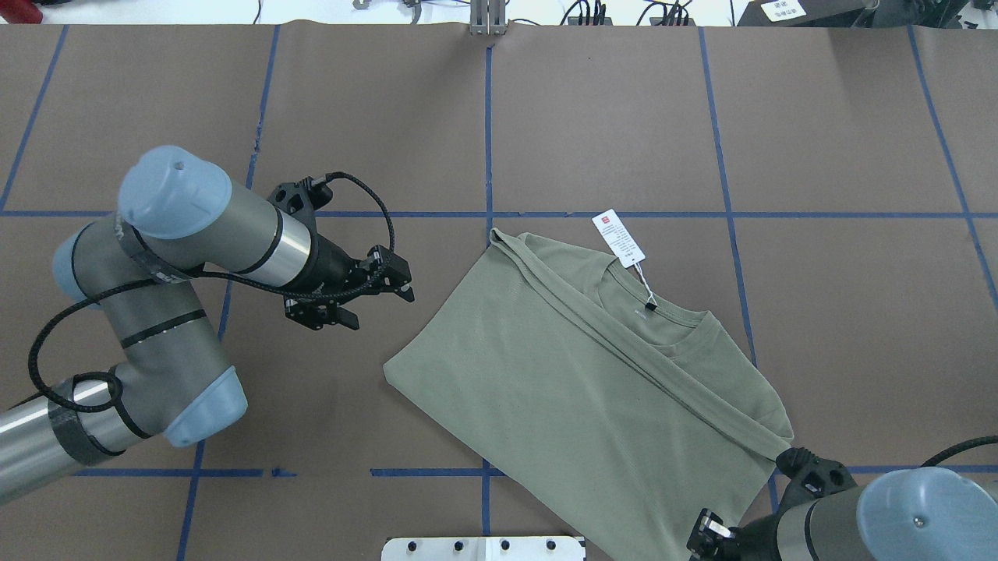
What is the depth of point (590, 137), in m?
0.95
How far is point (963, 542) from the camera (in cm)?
34.6
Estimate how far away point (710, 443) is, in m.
0.76
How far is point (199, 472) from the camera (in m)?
0.75
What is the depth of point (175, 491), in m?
0.74
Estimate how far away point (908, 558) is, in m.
0.36
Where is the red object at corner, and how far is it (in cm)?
(15, 12), 112.0 cm
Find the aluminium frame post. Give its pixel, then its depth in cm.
(486, 17), 99.1 cm
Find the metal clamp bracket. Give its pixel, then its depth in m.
(415, 5), 1.187 m
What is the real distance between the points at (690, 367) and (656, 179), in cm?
32.4
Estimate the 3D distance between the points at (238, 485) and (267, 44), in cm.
77.9
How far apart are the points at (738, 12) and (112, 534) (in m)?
1.45
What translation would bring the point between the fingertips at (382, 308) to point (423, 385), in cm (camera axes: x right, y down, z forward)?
4.5, 11.1, 6.1
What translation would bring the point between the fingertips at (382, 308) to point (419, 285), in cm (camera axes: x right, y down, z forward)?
2.6, -2.9, 14.3
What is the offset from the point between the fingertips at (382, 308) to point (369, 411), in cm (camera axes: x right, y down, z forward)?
-3.6, 15.3, 7.7
